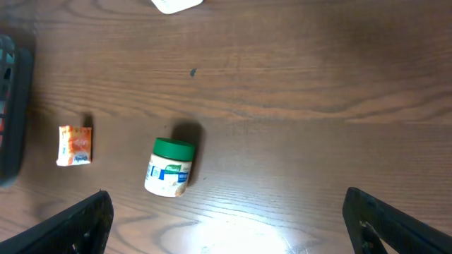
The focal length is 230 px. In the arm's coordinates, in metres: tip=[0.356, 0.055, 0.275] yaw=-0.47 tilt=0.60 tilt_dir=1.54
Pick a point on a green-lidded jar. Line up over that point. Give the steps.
Green-lidded jar: at (173, 152)
Where the gripper would land: (273, 166)
Error right in the image: about -0.145 m
Error up in the image: about 0.021 m
Image right, in the arm's axes = (cos(yaw), sin(yaw)) = (cos(-0.47), sin(-0.47)) = (0.892, -0.453)
Image up, in the arm's axes = (-sin(yaw), cos(yaw)) = (0.453, 0.892)
Move = error right * image right + error up * image up = -0.145 * (0.892, -0.453) + 0.021 * (0.453, 0.892) = (-0.120, 0.084) m
Target = tip + move = (0.356, 0.055) + (-0.120, 0.084) = (0.236, 0.139) m
Distance to move = sqrt((-0.120)^2 + 0.084^2) = 0.146 m
Lined up before moving (within 0.02 m)? 0.146 >= 0.02, so no
